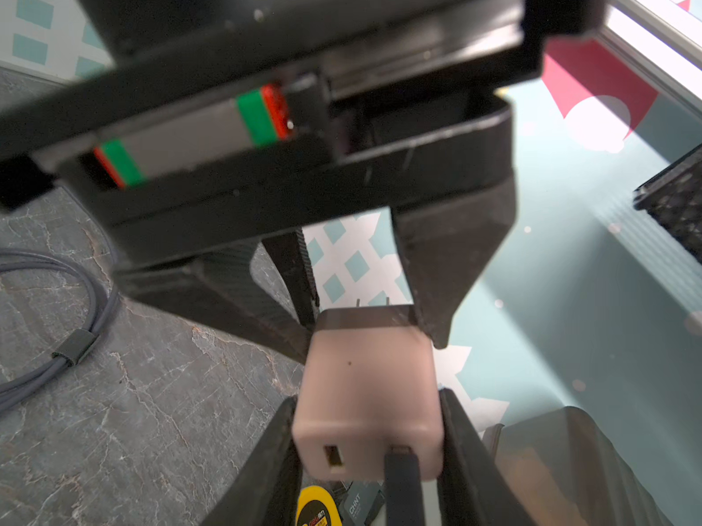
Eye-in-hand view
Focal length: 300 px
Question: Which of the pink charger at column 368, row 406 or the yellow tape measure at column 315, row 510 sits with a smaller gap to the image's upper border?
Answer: the pink charger

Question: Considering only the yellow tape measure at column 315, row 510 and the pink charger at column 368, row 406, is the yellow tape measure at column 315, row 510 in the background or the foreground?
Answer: the background

